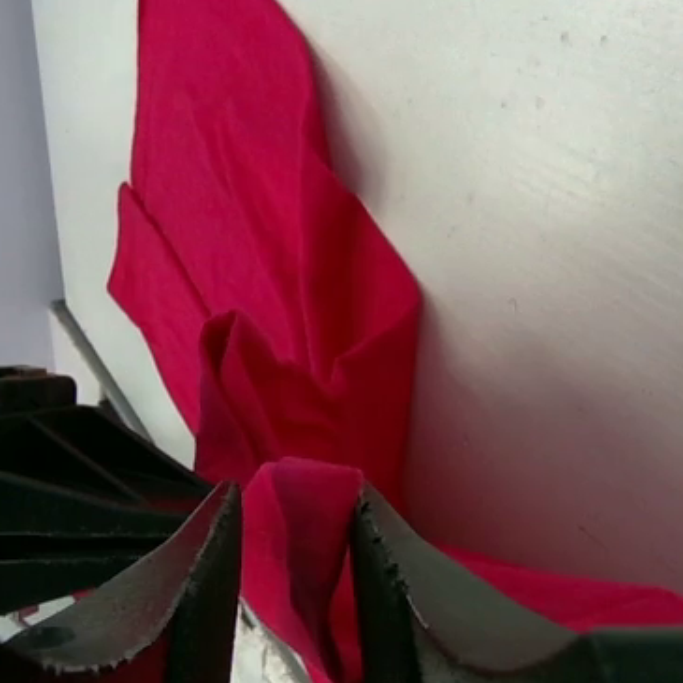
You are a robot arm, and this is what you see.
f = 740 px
* **the red cloth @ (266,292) horizontal offset from tool tip:** 0.019 m left.
* **forward distance from the fingertips along the tool axis to the red cloth:** 0.207 m.
